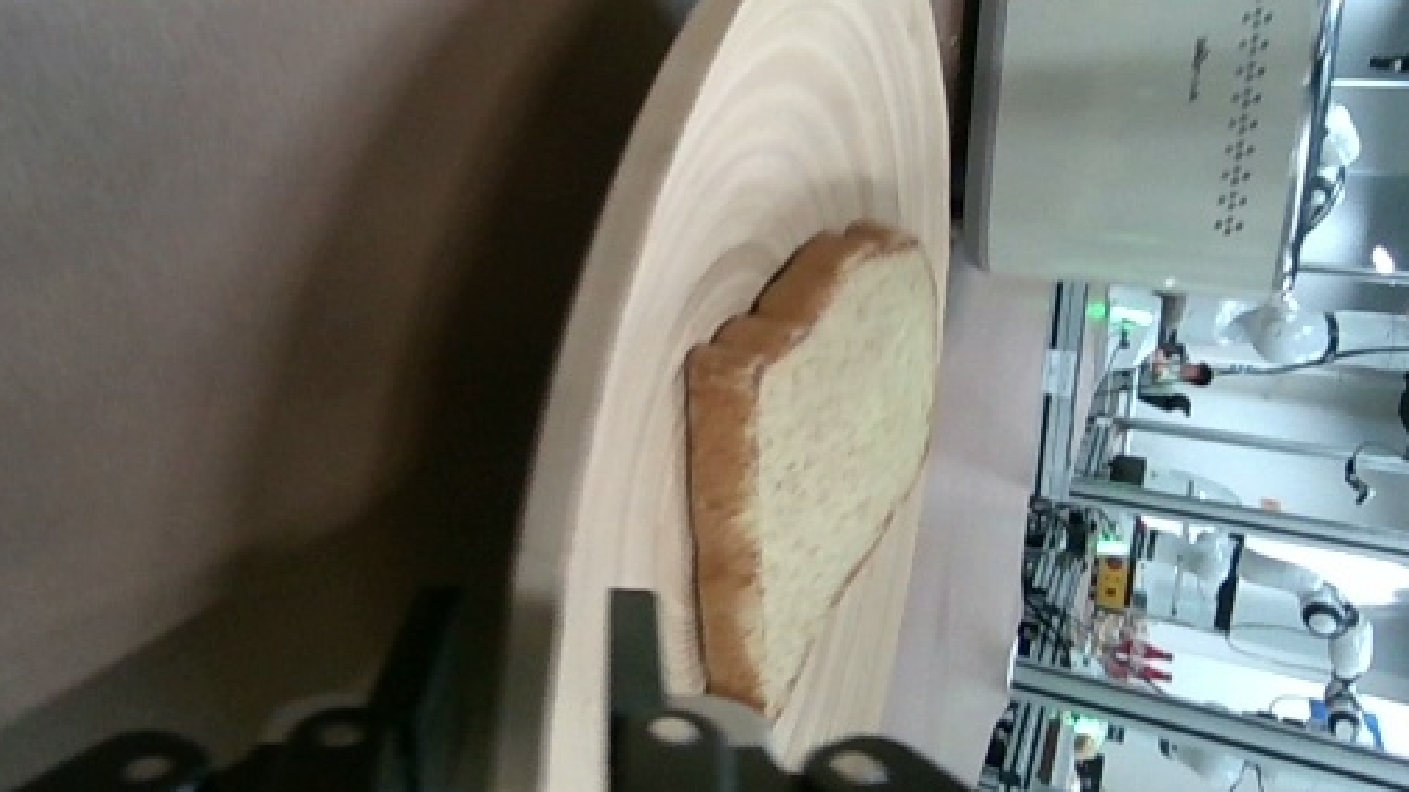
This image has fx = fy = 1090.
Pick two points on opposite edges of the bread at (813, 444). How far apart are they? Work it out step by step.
Physical size ≈ 12.0 cm
Edges: (813, 241), (813, 645)
Size in pixels = 645 - 241 = 404 px
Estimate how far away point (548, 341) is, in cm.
23.4
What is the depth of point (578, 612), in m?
0.159
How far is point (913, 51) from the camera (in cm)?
33.8
